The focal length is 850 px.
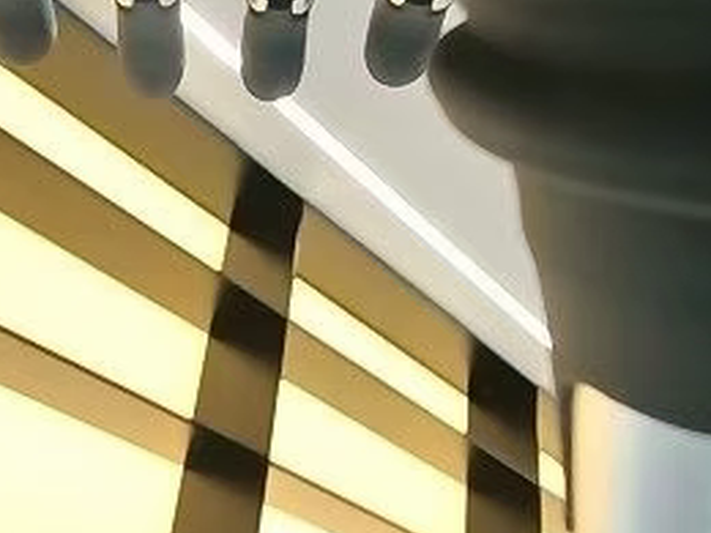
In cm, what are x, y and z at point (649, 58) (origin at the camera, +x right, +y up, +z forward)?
(1.9, 1.4, 6.2)

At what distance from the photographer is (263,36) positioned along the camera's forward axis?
0.188 m

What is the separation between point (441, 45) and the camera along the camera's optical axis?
0.081m

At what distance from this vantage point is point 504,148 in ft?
0.249

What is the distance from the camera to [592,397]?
0.280 feet

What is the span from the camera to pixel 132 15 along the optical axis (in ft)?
0.582

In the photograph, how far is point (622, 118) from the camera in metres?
0.065

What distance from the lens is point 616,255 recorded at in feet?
0.238

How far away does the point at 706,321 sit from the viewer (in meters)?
0.072

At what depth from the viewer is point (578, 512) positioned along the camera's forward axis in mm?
98

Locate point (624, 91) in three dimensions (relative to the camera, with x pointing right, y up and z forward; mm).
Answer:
(18, 12, 65)
